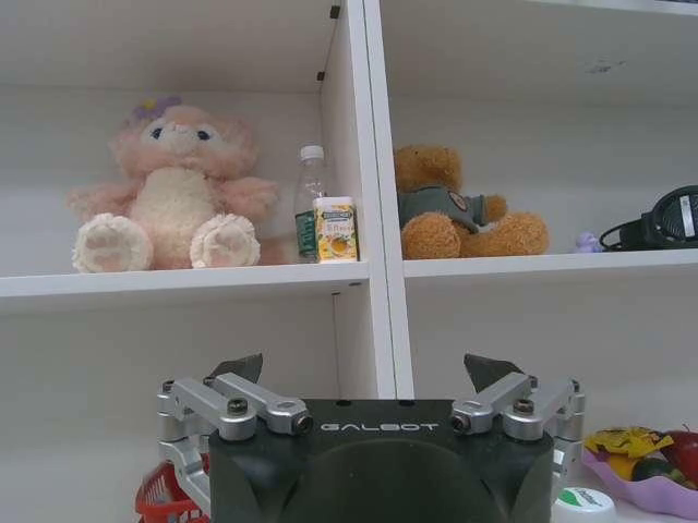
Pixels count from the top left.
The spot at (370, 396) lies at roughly 461 mm from the camera.
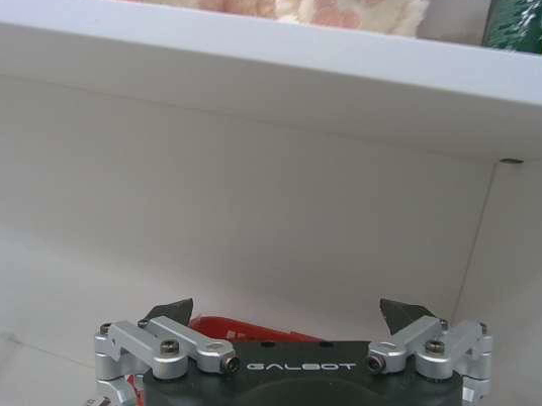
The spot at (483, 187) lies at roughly 371 mm from the camera.
